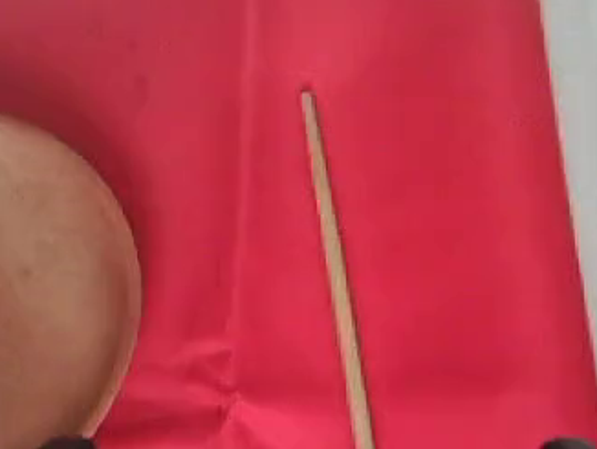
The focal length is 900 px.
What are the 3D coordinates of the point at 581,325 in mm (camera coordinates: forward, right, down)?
(298, 94, 34)

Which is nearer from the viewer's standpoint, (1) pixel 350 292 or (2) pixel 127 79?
(1) pixel 350 292

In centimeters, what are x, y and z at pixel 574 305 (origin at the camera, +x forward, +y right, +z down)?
(30.1, 9.2, 2.7)

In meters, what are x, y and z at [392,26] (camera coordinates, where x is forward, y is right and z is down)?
(0.344, 0.036, -0.075)

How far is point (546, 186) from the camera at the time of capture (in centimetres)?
31.9

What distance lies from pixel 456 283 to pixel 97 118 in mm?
142

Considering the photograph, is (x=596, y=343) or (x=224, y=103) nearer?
(x=596, y=343)

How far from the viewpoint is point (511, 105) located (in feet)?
1.086

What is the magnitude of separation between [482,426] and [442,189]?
8.4 centimetres

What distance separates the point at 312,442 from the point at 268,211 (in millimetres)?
82

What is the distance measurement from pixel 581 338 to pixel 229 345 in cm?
11.6

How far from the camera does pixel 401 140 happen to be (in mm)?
326

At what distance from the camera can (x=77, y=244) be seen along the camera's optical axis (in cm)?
30.8

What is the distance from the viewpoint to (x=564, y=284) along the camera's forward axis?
30.4 centimetres

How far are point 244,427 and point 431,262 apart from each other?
3.30 inches

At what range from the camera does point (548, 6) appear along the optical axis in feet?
1.176

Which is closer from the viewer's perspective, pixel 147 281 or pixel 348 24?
pixel 147 281

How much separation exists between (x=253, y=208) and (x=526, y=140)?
0.101 metres

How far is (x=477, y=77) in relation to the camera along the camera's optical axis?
335mm

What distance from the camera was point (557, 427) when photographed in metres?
0.285

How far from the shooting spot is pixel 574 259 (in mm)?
308
